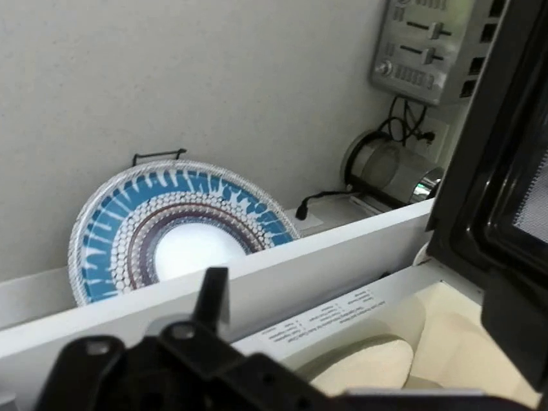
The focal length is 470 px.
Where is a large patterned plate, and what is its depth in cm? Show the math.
Location: (175, 217)
Endpoints: (69, 248), (260, 189)
Span in the image = sqrt((260 - 69)^2 + (248 - 189)^2) = 200 px
Real span: about 36.5 cm
Distance = focal length * real span / span in the image = 470 * 36.5 / 200 = 85.8 cm
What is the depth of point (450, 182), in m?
0.417
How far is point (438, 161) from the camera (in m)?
1.288
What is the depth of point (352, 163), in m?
1.175
